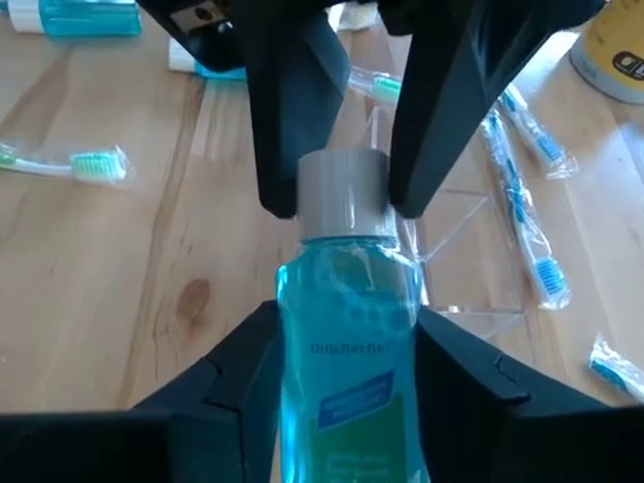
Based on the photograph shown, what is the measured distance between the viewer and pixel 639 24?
420 millimetres

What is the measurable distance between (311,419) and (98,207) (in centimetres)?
23.3

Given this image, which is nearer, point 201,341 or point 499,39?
point 499,39

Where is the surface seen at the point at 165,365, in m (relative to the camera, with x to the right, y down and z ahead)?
(-0.084, 0.067, 0.230)

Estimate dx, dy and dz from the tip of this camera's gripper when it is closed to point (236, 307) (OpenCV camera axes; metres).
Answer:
(-0.057, 0.021, 0.146)

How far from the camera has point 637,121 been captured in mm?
458

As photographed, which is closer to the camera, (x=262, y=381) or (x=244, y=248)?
(x=262, y=381)

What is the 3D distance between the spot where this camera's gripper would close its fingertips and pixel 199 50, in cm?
12.9

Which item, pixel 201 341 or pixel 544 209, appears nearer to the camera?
pixel 201 341

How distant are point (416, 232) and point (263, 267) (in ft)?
0.378

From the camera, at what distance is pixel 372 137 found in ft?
1.161

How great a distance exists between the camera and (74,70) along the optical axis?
315 mm

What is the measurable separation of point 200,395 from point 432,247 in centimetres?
27.1

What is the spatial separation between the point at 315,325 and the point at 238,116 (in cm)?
27.6

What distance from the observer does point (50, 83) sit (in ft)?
0.997

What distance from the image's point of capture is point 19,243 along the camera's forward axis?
0.242 meters

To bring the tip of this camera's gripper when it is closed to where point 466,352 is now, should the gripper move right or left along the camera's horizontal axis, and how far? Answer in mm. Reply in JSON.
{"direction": "right", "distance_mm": 19}

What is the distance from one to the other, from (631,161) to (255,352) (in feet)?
1.546

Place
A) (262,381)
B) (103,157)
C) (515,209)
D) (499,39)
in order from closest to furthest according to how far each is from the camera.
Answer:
(262,381)
(499,39)
(103,157)
(515,209)

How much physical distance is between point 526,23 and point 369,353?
9.0cm

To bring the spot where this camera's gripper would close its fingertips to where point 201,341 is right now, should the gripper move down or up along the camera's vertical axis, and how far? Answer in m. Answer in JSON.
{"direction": "down", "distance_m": 0.038}

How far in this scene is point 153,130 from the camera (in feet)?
1.002

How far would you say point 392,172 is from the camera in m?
0.088

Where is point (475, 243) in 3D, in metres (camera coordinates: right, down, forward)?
(0.113, 0.002, 0.324)

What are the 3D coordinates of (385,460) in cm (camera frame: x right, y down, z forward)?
(1.2, 4.2, 8.4)

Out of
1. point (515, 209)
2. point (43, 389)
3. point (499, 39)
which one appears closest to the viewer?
point (499, 39)

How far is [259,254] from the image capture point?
0.277 metres
